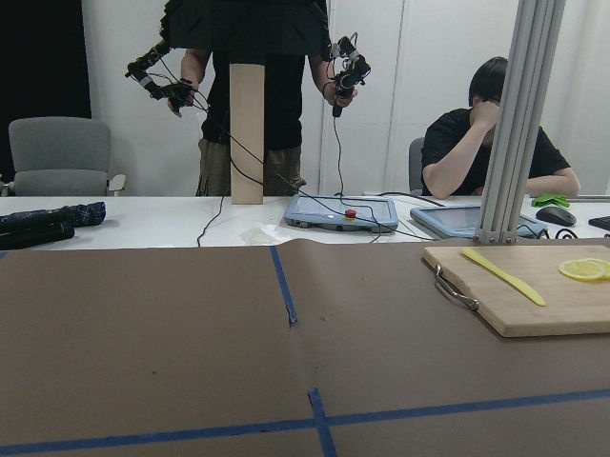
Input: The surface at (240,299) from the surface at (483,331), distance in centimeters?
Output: 29.3 cm.
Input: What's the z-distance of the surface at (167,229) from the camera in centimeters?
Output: 108.2 cm.
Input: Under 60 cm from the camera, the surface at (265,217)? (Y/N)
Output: N.
